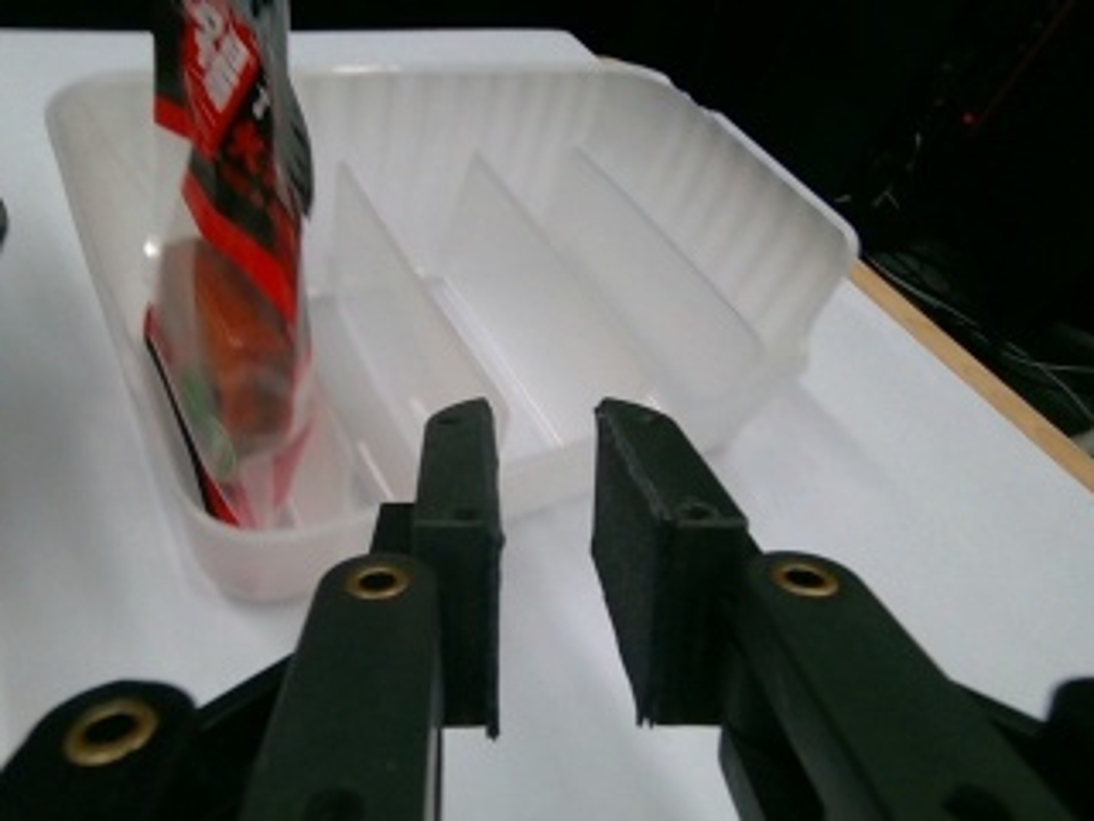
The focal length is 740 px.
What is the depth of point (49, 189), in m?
0.314
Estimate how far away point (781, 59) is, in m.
1.457
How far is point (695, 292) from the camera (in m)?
0.272
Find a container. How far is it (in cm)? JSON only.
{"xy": [538, 299], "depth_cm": 28.0}
